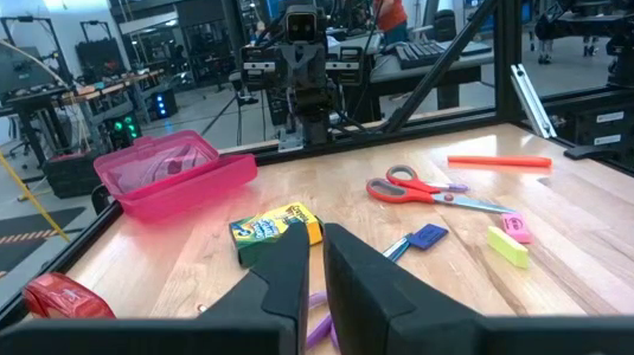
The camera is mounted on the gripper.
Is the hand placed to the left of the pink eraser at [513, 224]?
Yes
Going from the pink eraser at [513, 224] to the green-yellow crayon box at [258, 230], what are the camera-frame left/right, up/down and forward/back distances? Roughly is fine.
Left 26 cm, down 1 cm, forward 6 cm
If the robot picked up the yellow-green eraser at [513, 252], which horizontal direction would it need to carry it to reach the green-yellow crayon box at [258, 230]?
Left
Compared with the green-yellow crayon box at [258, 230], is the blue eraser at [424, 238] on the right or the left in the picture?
Right
